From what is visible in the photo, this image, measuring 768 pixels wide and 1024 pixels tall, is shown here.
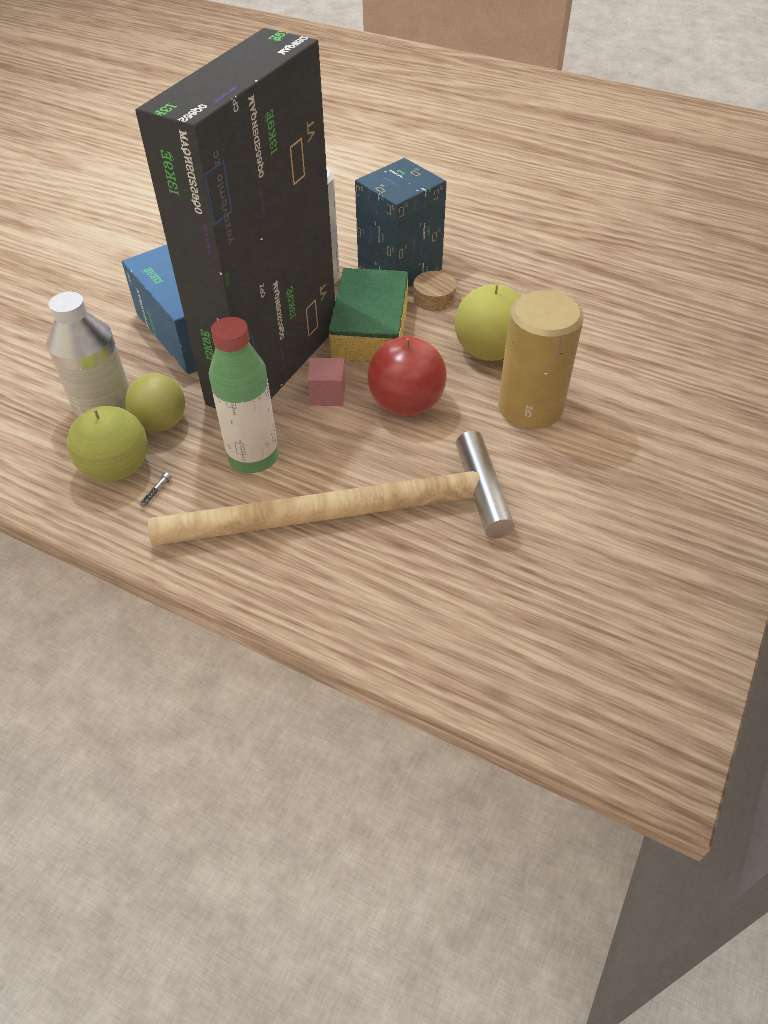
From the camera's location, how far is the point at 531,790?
4.039 ft

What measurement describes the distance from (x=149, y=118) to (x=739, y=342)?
0.643m

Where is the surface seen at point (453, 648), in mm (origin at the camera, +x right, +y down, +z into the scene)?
(56, 110, 667)

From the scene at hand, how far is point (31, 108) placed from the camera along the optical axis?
1.274 m

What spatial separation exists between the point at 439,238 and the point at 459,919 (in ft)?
2.898

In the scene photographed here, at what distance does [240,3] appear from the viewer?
3.194 meters

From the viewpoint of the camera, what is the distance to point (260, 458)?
777mm

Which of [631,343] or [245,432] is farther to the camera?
[631,343]

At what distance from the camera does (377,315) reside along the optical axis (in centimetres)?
87.7

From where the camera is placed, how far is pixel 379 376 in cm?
79.3

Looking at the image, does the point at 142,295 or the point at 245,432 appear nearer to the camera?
the point at 245,432

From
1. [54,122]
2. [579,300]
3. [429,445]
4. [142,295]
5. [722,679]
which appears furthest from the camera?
[54,122]

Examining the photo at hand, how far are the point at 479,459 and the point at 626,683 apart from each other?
0.239 metres

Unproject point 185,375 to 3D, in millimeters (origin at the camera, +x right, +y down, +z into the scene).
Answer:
(-211, -145, 879)

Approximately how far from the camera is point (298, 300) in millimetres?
828

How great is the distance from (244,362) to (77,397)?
0.201 metres

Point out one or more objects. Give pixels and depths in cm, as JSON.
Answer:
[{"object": "hammer", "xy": [354, 502], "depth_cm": 73.6}, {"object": "box", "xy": [400, 219], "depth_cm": 89.6}]

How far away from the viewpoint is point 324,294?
872 mm
